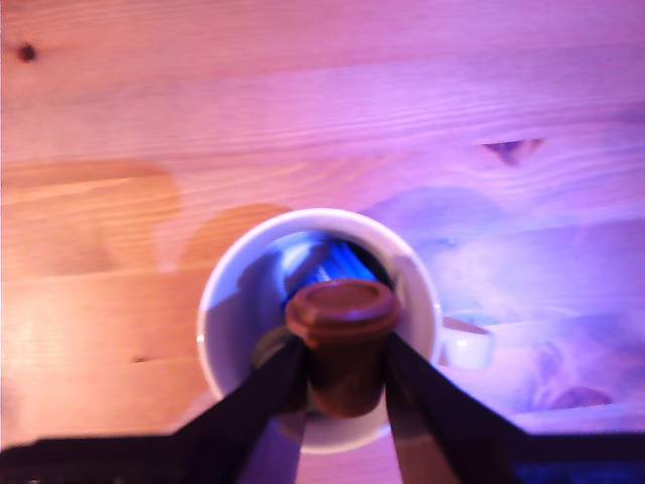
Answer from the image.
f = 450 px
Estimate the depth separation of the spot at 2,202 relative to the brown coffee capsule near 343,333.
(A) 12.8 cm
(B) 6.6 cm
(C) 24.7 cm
A
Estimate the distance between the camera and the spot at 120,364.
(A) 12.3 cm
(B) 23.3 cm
B
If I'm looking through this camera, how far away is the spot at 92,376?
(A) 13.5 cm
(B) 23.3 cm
B
